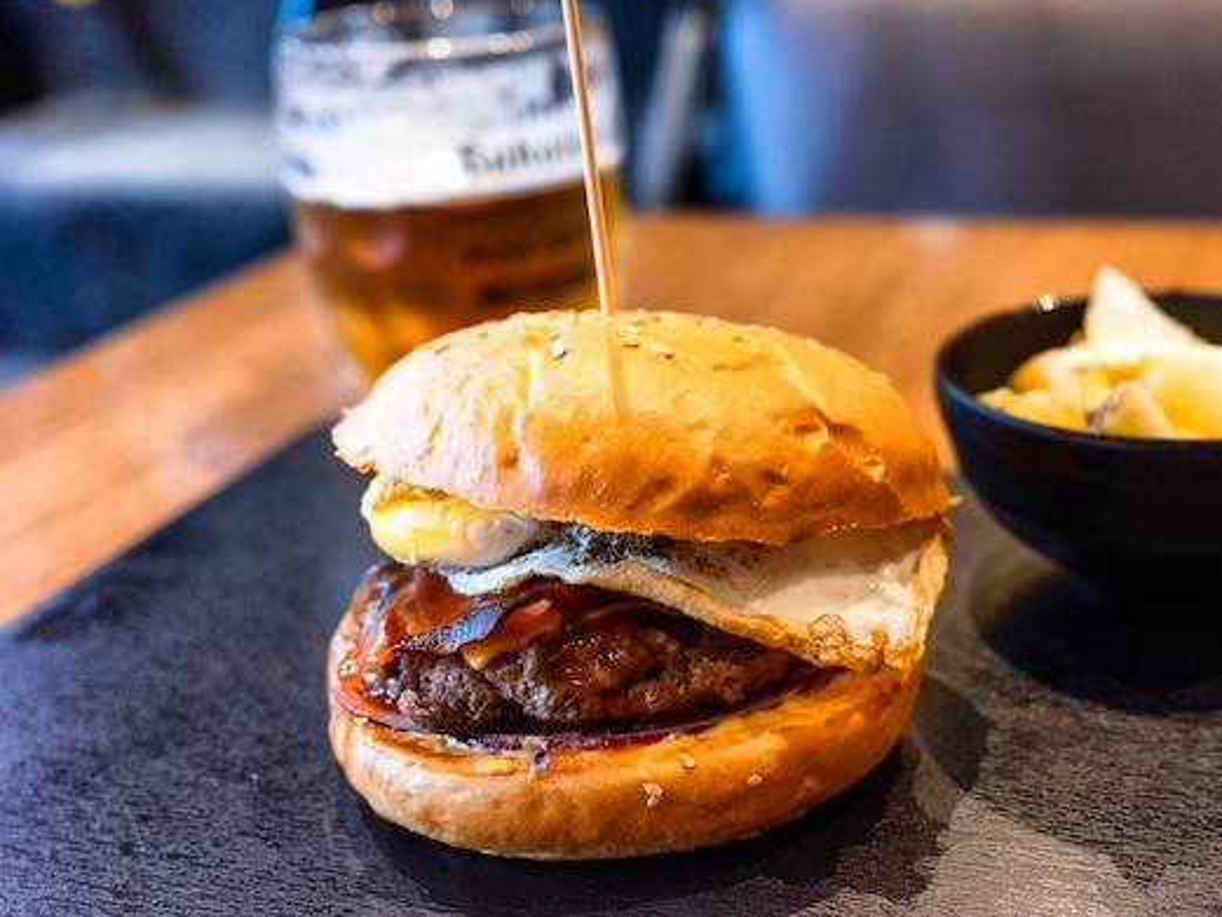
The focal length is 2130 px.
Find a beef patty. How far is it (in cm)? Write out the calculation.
Pixel: (587, 671)
Edges: (385, 690), (803, 662)
Apparent size = √((803 − 385)² + (690 − 662)²) = 419 px
Physical size ≈ 8.1 cm
Depth = focal length × physical size / apparent size = 2130 × 8.1 / 419 = 41.2 cm
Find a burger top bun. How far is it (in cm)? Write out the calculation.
Pixel: (648, 430)
Edges: (348, 411), (934, 453)
Apparent size = √((934 − 348)² + (453 − 411)²) = 588 px
Physical size ≈ 11.2 cm
Depth = focal length × physical size / apparent size = 2130 × 11.2 / 588 = 40.6 cm
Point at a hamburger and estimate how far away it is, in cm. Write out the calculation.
Pixel: (629, 585)
Edges: (329, 678), (944, 481)
Apparent size = √((944 − 329)² + (678 − 481)²) = 646 px
Physical size ≈ 12.4 cm
Depth = focal length × physical size / apparent size = 2130 × 12.4 / 646 = 40.9 cm
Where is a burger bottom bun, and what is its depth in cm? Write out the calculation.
Pixel: (634, 777)
Edges: (367, 800), (897, 739)
Apparent size = √((897 − 367)² + (800 − 739)²) = 533 px
Physical size ≈ 10.0 cm
Depth = focal length × physical size / apparent size = 2130 × 10.0 / 533 = 40.0 cm
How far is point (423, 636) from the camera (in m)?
0.418
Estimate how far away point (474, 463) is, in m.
0.399
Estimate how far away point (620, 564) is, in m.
0.404
